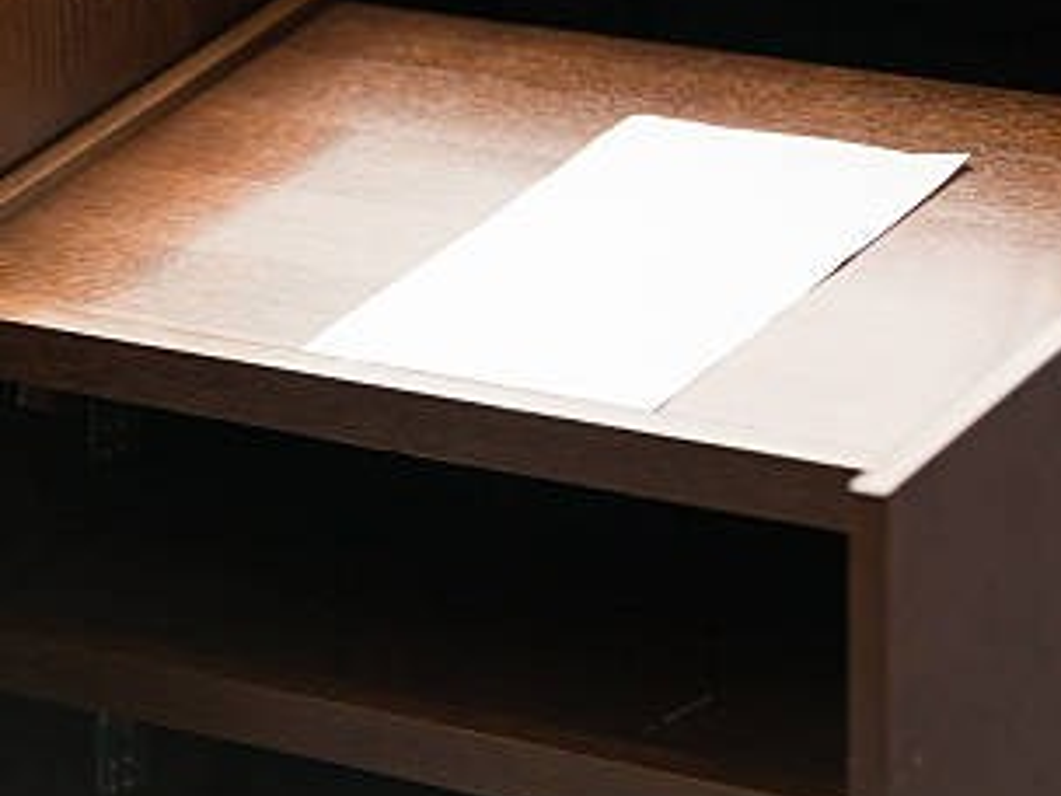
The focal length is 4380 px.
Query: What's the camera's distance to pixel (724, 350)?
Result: 210.8 cm
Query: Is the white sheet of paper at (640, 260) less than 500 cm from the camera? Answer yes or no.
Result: Yes
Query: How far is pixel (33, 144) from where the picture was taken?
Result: 235.3 cm
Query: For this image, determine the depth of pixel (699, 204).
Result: 228.9 cm
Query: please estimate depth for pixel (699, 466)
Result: 200.6 cm
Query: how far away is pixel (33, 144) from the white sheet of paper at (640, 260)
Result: 35.7 cm
